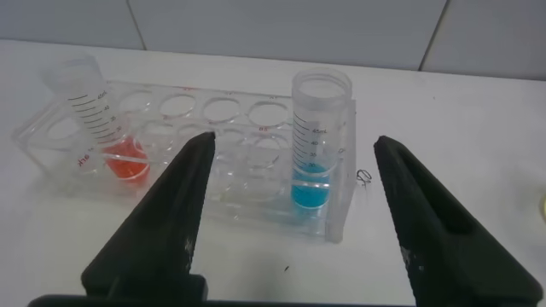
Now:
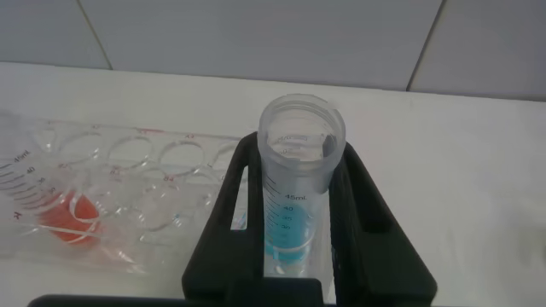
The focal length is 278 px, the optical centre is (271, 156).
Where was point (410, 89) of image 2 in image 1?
[422, 69]
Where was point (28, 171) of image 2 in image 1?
[105, 109]
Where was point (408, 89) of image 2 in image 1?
[420, 69]
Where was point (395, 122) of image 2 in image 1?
[406, 96]
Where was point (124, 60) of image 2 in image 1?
[159, 41]
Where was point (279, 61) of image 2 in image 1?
[300, 42]
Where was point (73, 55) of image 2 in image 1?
[114, 37]
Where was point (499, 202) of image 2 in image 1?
[500, 164]
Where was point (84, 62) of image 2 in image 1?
[123, 43]
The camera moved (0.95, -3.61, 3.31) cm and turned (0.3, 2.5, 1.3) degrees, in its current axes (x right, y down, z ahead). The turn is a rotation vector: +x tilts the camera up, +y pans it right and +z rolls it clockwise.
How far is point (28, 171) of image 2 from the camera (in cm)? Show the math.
Match in image 1: (105, 109)
Lens distortion: small
With the camera's turn undone = (105, 109) rotated by (-0.3, -2.5, -1.3) degrees = (87, 113)
Parallax in x = 87 - 28 = 59 px
Pixels from centre = 87 - 271 = -184 px
Depth = (focal length * move right - pixels from centre * move ahead) / parallax = (278 * 0.95 - (-184) * 3.31) / 59 = (264.1 - (-609.04)) / 59 = 873.14 / 59 = 14.8 cm
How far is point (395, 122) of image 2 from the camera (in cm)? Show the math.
Match in image 1: (406, 96)
Lens distortion: small
With the camera's turn undone = (406, 96) rotated by (-0.3, -2.5, -1.3) degrees = (390, 96)
Parallax in y = 96 - 122 = -26 px
Pixels from centre = 96 - 156 = -60 px
Depth = (focal length * move down - pixels from centre * move ahead) / parallax = (278 * (-3.61) - (-60) * 3.31) / (-26) = (-1003.58 - (-198.6)) / (-26) = -804.98 / (-26) = 31.0 cm
